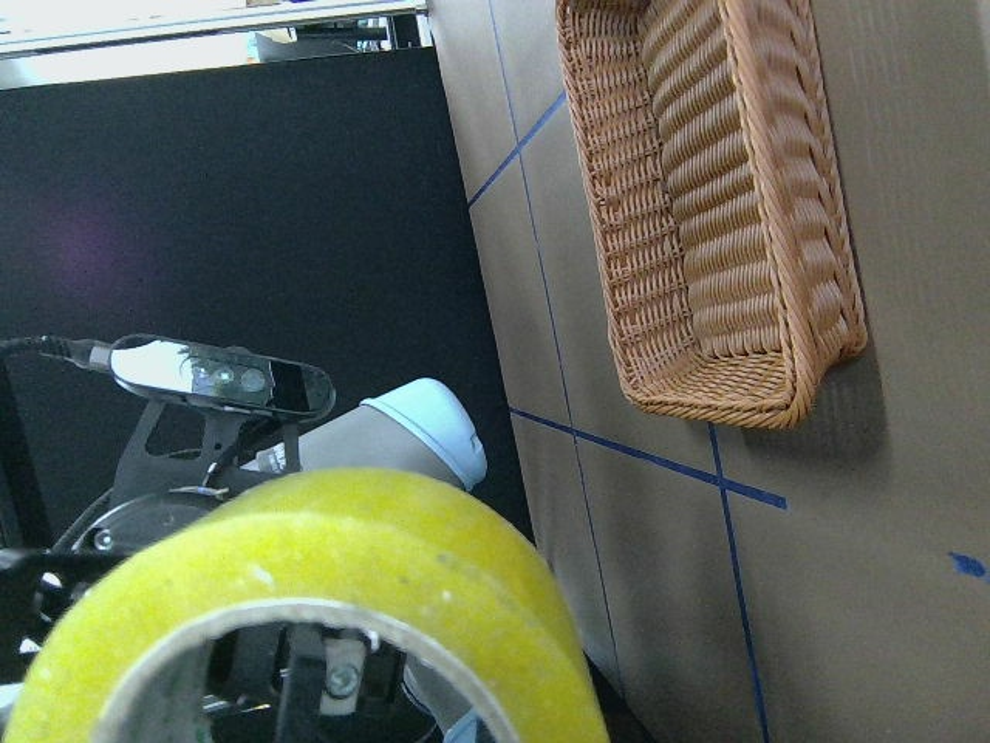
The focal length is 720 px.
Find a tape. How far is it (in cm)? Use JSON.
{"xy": [396, 556], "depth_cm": 11.5}
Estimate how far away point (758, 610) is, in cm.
60.2
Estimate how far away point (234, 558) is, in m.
0.116
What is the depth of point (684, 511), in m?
0.706
